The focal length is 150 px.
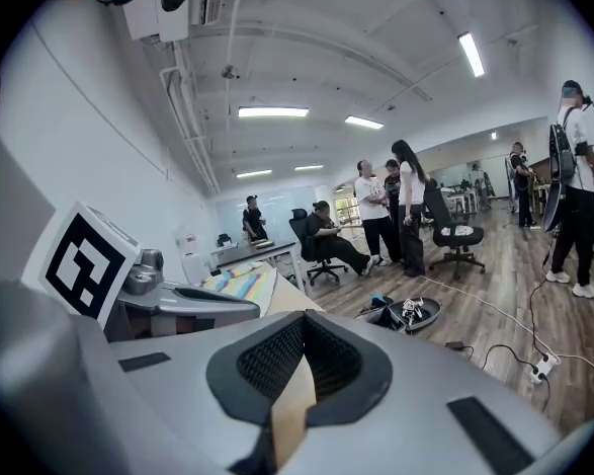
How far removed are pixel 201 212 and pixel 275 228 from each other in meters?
2.546

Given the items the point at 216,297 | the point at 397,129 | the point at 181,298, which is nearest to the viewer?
the point at 181,298

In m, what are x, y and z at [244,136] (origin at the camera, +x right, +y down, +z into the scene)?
(-1.484, -2.797, 3.695)

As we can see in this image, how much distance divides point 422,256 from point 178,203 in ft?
12.045

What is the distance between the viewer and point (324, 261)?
229.4 cm

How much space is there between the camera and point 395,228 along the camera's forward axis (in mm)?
1952

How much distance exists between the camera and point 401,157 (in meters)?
1.302

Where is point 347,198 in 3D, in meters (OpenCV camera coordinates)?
(1.956, -1.535, 5.644)

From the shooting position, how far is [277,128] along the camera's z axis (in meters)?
3.685

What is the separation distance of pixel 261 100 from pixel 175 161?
204.2 cm

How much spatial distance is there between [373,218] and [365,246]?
1541 mm

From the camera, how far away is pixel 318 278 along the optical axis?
2314 mm

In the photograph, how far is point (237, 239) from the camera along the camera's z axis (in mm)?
5408

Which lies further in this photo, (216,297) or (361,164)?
(361,164)

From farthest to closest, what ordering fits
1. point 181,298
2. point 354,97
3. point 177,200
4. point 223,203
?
point 223,203, point 354,97, point 177,200, point 181,298

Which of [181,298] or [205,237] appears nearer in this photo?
[181,298]

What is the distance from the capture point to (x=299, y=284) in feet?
5.433

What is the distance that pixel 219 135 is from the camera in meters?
3.311

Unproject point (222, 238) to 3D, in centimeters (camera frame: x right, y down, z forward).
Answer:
(-260.0, 3.9, 505.6)

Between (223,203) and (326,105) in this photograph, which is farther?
(223,203)

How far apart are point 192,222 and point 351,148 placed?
569.4cm

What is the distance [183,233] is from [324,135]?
16.100 ft

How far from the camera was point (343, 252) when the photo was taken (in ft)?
6.367
